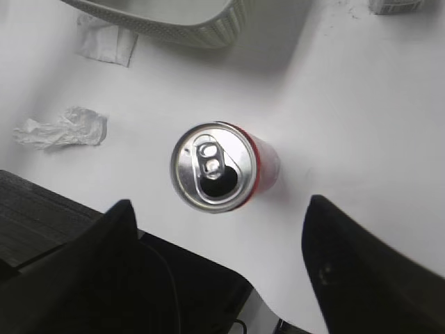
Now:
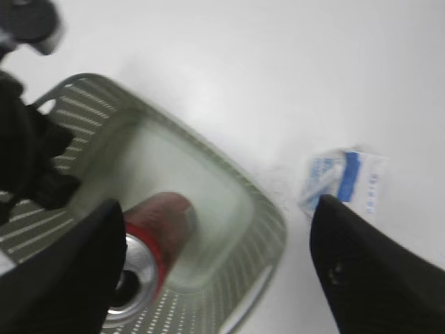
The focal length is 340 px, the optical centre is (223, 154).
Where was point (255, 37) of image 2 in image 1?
out of view
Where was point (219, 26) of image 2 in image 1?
out of view
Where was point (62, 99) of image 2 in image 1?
out of view
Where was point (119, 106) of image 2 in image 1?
out of view
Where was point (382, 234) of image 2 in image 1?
on the gripper
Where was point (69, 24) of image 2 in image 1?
out of view
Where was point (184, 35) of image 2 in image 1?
out of view
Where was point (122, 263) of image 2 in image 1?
on the gripper
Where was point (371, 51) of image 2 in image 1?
out of view
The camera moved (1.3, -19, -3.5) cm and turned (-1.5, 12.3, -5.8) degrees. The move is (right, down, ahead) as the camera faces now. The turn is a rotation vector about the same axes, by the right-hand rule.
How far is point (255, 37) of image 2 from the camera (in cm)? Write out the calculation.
Same point in image 1: out of view, so can't triangulate
Depth ≈ 36.9 cm
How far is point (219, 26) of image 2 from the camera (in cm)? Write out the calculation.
Same point in image 1: out of view, so can't triangulate
Depth ≈ 37.1 cm
